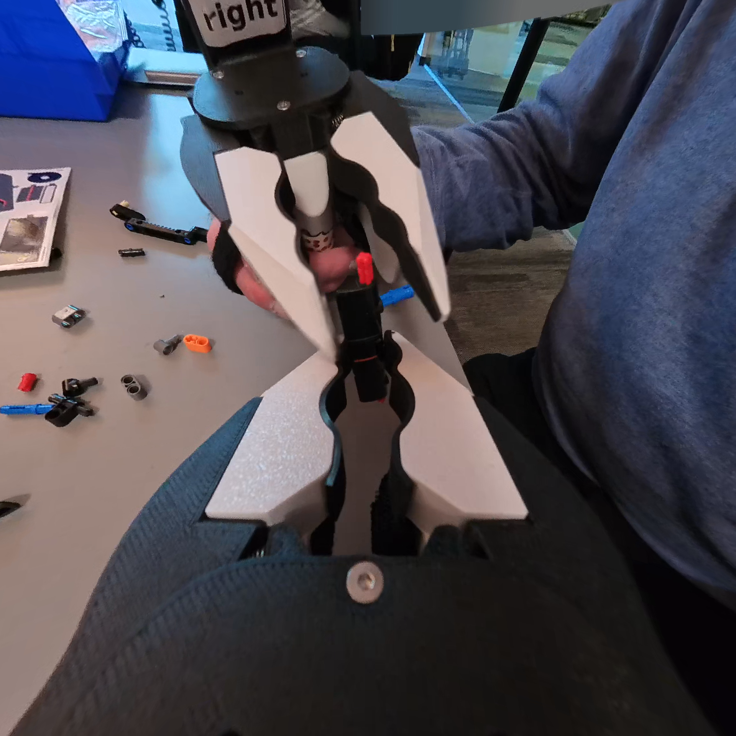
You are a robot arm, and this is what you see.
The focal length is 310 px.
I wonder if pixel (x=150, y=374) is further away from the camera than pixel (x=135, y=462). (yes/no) yes
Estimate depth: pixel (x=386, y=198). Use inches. 4.6 inches
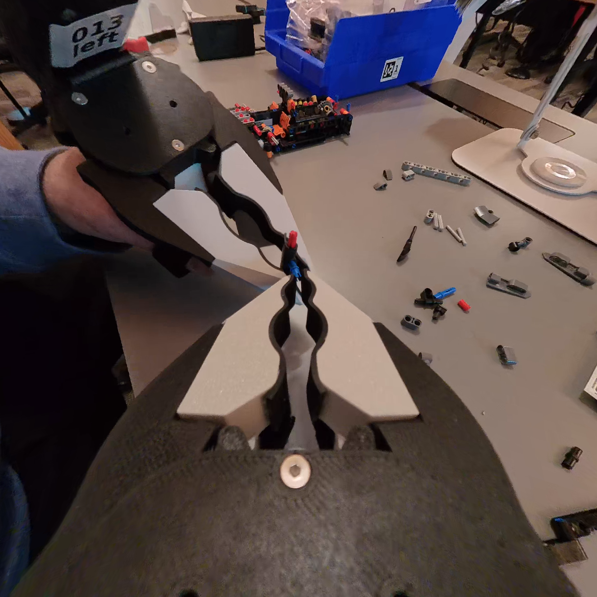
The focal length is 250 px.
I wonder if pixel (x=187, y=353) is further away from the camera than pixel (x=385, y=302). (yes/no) no
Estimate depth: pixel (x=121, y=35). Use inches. 4.6 inches
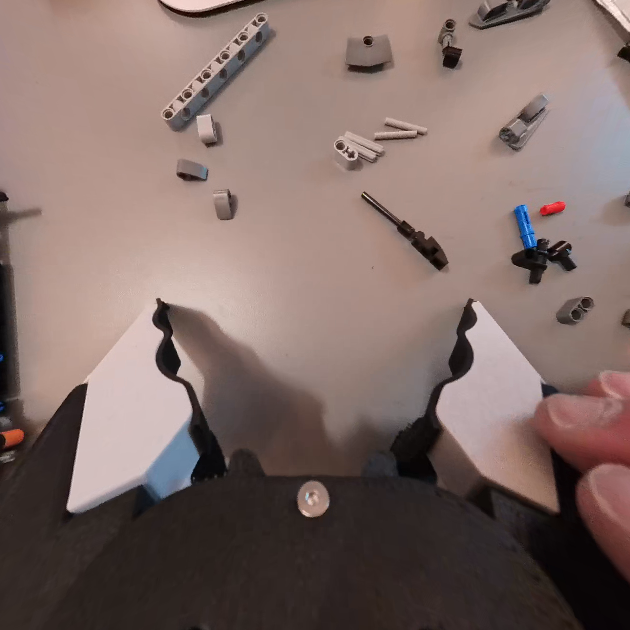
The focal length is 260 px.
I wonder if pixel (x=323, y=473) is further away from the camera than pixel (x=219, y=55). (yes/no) no
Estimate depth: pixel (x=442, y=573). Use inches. 1.6 inches
